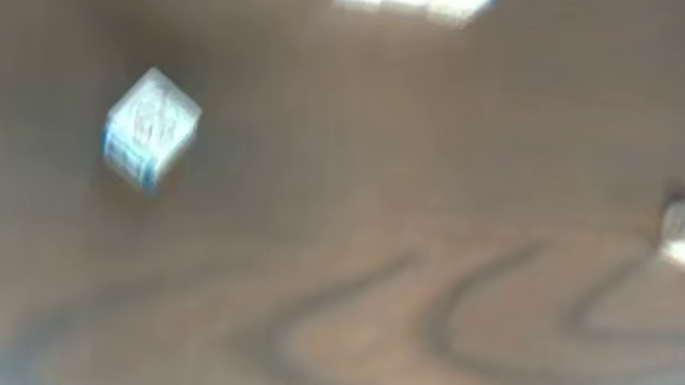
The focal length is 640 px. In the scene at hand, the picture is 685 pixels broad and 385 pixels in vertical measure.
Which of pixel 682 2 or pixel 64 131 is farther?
pixel 682 2

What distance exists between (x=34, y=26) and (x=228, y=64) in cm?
9.4

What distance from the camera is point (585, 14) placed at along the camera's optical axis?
44.6cm

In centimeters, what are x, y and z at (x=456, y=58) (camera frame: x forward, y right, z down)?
(39.0, 6.6, -7.9)

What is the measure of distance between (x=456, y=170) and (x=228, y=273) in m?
0.147

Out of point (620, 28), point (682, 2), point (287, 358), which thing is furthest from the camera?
point (682, 2)

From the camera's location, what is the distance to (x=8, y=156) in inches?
10.53

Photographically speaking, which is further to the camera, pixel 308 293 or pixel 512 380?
pixel 512 380

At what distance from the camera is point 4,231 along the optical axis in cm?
26.1

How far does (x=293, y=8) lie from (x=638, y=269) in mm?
266

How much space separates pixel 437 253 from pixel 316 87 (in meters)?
0.111

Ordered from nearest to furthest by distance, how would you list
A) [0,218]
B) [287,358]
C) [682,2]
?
[0,218]
[287,358]
[682,2]

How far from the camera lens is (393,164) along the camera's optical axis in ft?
1.166

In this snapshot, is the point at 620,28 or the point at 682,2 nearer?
the point at 620,28

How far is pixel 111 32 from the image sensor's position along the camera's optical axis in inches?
11.80

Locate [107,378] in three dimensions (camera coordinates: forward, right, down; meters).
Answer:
(0.268, -0.102, 0.081)

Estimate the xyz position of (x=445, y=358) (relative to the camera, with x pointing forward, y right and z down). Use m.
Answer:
(0.344, 0.053, 0.087)

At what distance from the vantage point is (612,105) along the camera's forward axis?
0.439 metres

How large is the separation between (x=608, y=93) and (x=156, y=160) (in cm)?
30.9

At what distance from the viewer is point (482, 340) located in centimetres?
35.7

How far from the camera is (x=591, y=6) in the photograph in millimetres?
450

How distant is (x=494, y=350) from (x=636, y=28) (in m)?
0.256

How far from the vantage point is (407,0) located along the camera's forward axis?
37.8cm
